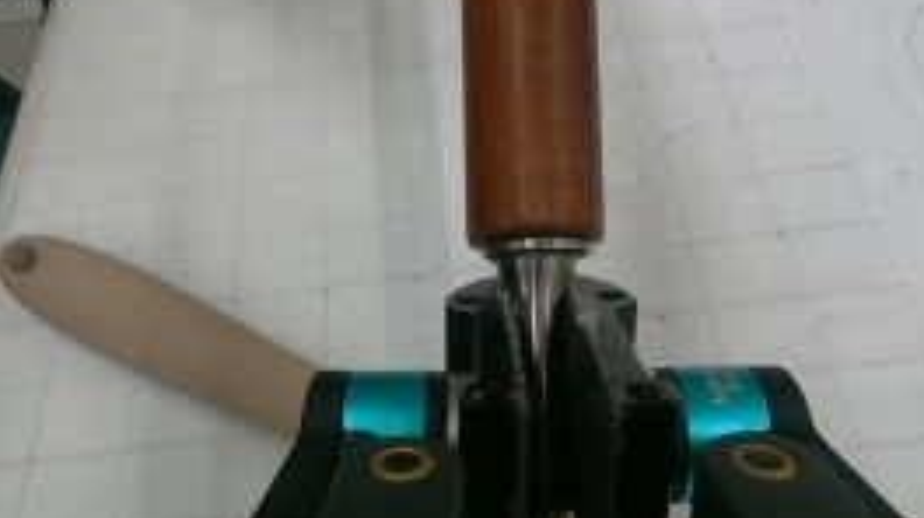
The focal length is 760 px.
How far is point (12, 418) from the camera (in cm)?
18.7
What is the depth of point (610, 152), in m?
0.214
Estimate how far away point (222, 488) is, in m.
0.173
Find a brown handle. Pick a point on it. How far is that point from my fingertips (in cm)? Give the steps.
Where the fingertips would meet: pixel (516, 357), depth ≈ 11.2 cm
Brown handle: pixel (533, 197), depth ≈ 9.6 cm
Ahead = object depth - fingertip depth = 9.6 - 11.2 = -1.6 cm
Right of the fingertips ≈ 0.1 cm
Down from the fingertips ≈ -2.1 cm
Straight-line distance = √(ahead² + right² + down²) = √((-1.6)² + 0.1² + (-2.1)²) = 2.6 cm
